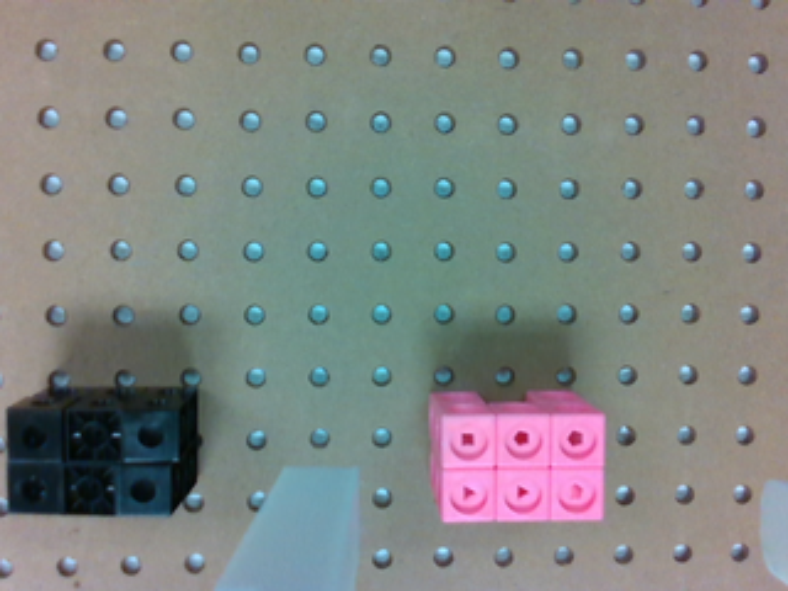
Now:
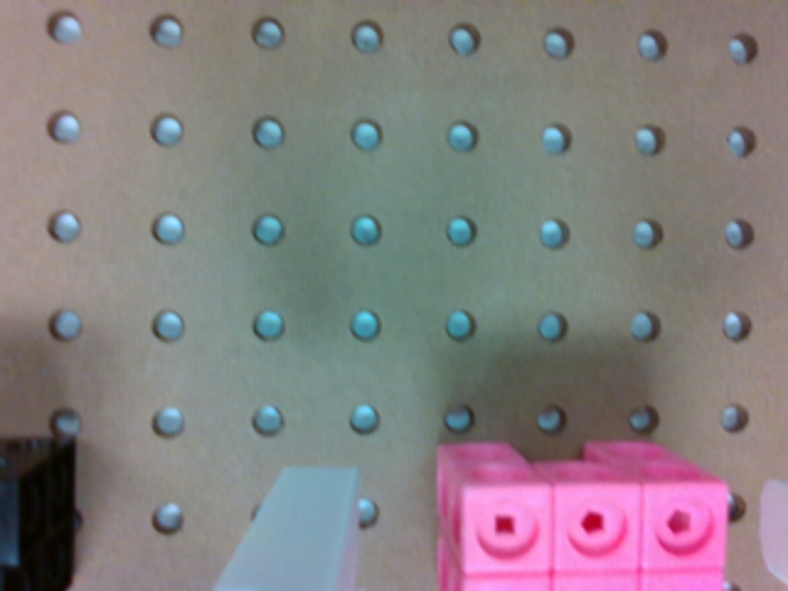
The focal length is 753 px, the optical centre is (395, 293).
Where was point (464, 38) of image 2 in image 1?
[445, 121]
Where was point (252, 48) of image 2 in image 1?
[306, 130]
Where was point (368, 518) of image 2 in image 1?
[384, 440]
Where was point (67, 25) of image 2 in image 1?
[185, 118]
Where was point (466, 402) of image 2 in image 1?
[448, 365]
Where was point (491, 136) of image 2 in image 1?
[463, 187]
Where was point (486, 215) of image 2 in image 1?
[460, 240]
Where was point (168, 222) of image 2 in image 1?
[253, 247]
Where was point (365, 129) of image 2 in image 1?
[380, 182]
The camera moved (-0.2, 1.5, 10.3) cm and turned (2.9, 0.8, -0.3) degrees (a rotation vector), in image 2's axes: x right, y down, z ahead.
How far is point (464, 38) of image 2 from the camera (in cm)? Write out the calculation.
Same point in image 1: (445, 121)
Lens distortion: small
With the camera's turn undone = (445, 121) rotated by (-2.9, -0.8, 0.3) degrees = (435, 161)
Parallax in y = 161 − 38 = 123 px
Pixels from centre = 161 − 293 = -132 px
Depth = (focal length × move down − pixels from centre × move ahead) / parallax = (753 × 1.5 − (-132) × 10.3) / 123 = (1129.5 − (-1359.6)) / 123 = 2489.1 / 123 = 20.2 cm
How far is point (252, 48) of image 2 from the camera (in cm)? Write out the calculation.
Same point in image 1: (306, 130)
Lens distortion: small
With the camera's turn undone = (306, 130) rotated by (-2.9, -0.8, 0.3) degrees = (297, 169)
Parallax in y = 169 − 48 = 121 px
Pixels from centre = 169 − 293 = -124 px
Depth = (focal length × move down − pixels from centre × move ahead) / parallax = (753 × 1.5 − (-124) × 10.3) / 121 = (1129.5 − (-1277.2)) / 121 = 2406.7 / 121 = 19.9 cm
